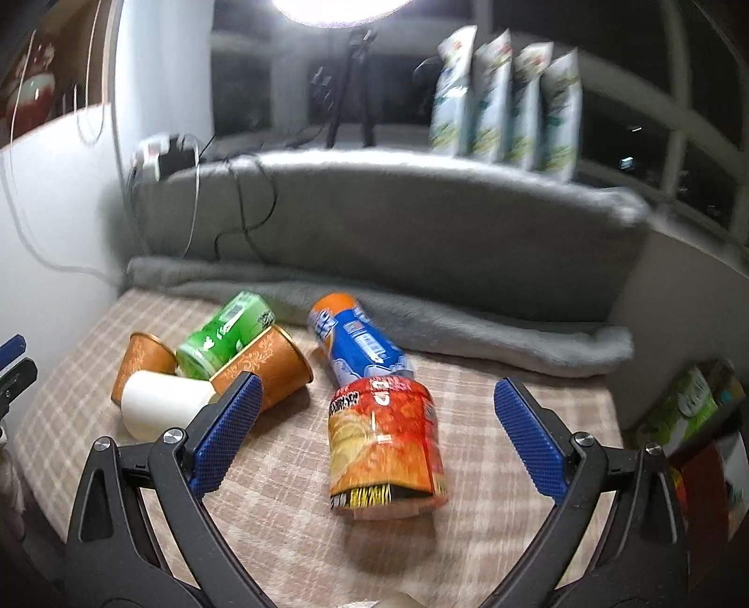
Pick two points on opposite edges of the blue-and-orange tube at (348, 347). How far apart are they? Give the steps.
True span ≈ 5.7 cm
Endpoints: (327, 358), (381, 331)
Span in the image = sqrt((381 - 327)^2 + (358 - 331)^2) = 60 px
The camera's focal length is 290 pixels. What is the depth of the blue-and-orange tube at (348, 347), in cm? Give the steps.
Distance from the camera = focal length * true span / span in the image = 290 * 5.7 / 60 = 27.6 cm
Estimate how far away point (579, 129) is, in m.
0.299
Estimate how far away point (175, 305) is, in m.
0.385
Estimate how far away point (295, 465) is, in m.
0.214
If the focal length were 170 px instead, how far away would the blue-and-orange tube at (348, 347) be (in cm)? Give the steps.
Distance from the camera = focal length * true span / span in the image = 170 * 5.7 / 60 = 16.1 cm
